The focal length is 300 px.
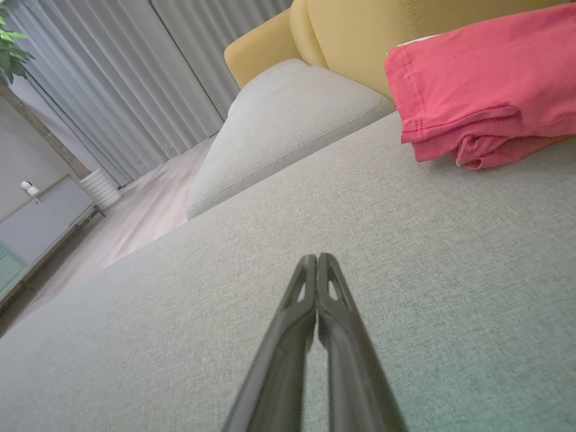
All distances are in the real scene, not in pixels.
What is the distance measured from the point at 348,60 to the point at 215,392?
1055 mm

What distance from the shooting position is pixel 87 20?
3.20 m

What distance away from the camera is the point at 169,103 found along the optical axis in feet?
12.06

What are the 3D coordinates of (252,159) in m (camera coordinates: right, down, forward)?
(-0.082, -0.130, 0.707)

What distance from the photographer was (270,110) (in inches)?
36.98

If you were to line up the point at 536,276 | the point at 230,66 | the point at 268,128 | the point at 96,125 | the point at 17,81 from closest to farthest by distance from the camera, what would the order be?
1. the point at 536,276
2. the point at 268,128
3. the point at 230,66
4. the point at 17,81
5. the point at 96,125

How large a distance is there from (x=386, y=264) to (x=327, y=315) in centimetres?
14.1

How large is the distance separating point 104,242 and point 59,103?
7.316 feet

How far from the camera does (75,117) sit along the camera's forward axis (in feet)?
11.92

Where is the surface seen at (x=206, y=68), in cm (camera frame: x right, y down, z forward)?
(-91.9, -166.7, 355.2)

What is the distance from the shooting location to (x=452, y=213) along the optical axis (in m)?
0.21

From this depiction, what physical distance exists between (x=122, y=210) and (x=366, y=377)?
3.29 meters

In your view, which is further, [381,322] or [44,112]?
[44,112]

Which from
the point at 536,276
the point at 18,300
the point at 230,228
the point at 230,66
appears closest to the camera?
the point at 536,276

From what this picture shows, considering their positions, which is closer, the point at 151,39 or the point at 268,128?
the point at 268,128

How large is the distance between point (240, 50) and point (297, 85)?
1927mm

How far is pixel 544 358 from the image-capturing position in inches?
4.80

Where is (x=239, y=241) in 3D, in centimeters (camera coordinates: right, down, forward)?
(-5.1, 2.8, 32.1)

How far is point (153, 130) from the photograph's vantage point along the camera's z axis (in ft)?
12.45

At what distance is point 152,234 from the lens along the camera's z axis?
1869 millimetres

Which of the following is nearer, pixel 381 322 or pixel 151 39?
pixel 381 322

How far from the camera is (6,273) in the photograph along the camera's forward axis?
6.611 feet

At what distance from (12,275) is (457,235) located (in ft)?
8.96
